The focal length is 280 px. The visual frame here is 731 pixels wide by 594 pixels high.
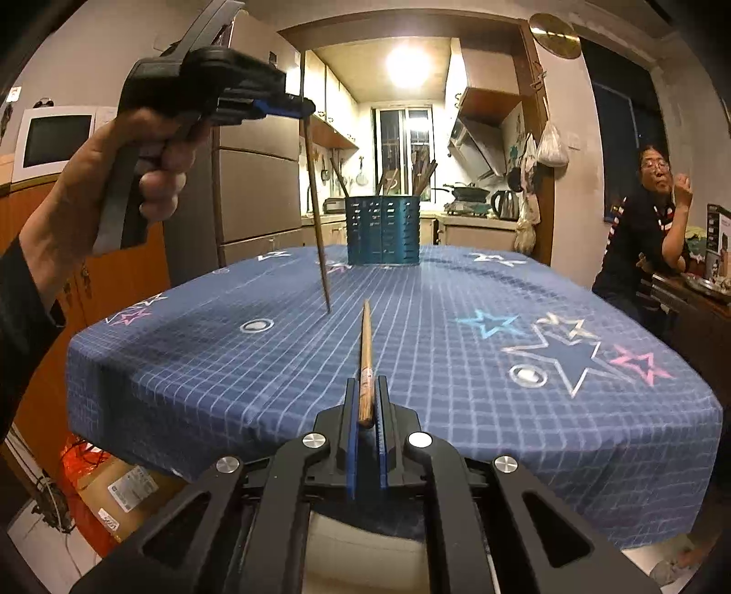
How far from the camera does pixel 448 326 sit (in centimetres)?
25.9

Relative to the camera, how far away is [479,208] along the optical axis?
6.355 ft

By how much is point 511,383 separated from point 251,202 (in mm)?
1053

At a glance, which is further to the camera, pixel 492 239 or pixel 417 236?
pixel 492 239

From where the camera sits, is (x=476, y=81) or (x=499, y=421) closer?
(x=499, y=421)

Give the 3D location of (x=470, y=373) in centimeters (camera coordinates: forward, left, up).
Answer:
(18.2, -7.3, -4.3)

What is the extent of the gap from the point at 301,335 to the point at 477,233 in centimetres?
153.8

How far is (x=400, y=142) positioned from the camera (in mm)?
3122

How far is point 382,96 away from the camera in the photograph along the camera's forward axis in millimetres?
2689

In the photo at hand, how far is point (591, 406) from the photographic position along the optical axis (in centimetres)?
12.7

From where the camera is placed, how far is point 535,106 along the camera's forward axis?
990mm

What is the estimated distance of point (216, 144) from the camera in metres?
0.74

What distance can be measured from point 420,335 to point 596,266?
1560mm

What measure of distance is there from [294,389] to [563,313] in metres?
0.30

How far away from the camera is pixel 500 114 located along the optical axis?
1.56m

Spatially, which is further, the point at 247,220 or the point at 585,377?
the point at 247,220

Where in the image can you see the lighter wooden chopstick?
(366, 357)

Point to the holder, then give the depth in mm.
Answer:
(383, 231), 524 mm

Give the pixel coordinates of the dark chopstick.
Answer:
(315, 206)

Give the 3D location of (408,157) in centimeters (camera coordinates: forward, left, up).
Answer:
(319.5, -55.7, 196.9)
